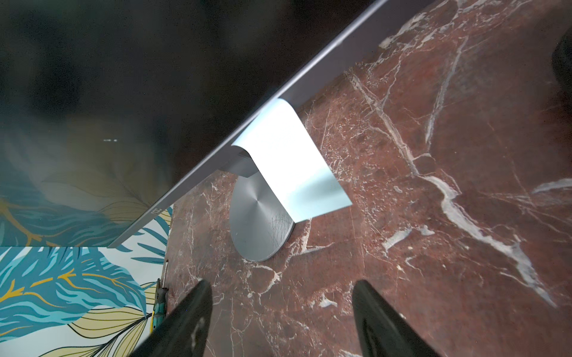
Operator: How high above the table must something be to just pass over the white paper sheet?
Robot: 17.7 centimetres
